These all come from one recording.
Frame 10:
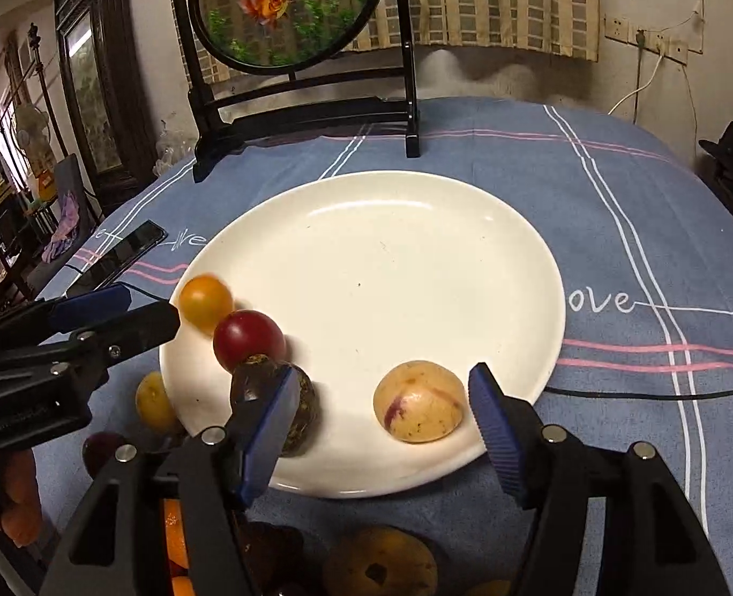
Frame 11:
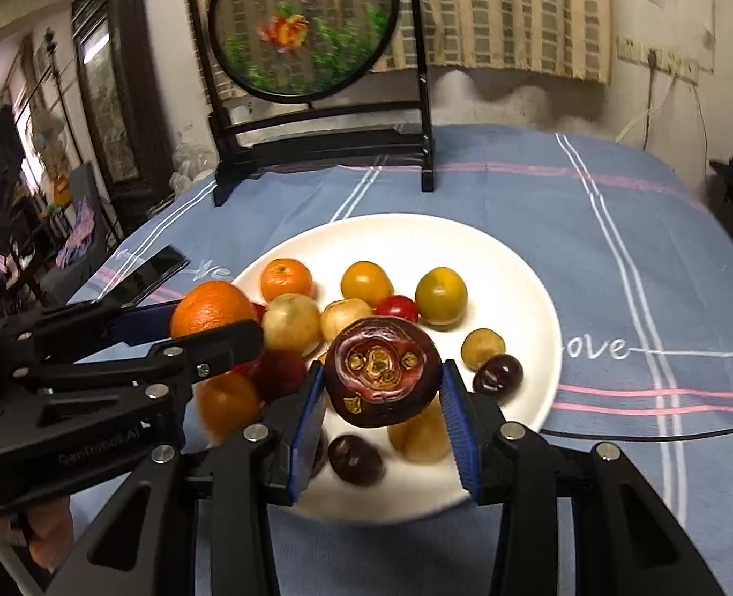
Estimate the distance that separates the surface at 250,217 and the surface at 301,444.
38.9 centimeters.
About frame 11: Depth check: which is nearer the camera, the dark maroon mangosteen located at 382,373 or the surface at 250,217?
The dark maroon mangosteen located at 382,373.
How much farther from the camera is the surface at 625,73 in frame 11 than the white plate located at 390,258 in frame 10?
35.2 centimeters.
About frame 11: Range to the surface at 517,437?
7.1 centimeters.
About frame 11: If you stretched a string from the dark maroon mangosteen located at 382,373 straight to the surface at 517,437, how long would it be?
4.9 centimeters.
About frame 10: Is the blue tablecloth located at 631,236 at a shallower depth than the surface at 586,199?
Yes.
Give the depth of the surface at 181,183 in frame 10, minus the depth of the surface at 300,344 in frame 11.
23.1 centimeters.
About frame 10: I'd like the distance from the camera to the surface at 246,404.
9.3 centimeters.
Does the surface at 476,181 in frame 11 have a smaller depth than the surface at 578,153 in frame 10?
No.
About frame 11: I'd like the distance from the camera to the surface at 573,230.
28.2 centimeters.
